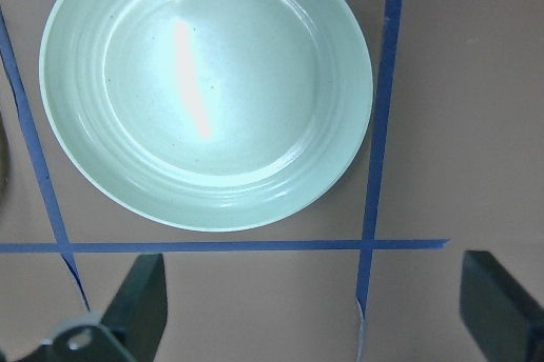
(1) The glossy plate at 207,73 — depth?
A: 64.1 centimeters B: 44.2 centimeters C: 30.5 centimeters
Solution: C
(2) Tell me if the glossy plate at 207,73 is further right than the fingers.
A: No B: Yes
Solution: A
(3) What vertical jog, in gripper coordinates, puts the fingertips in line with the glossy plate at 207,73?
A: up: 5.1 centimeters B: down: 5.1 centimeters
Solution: A
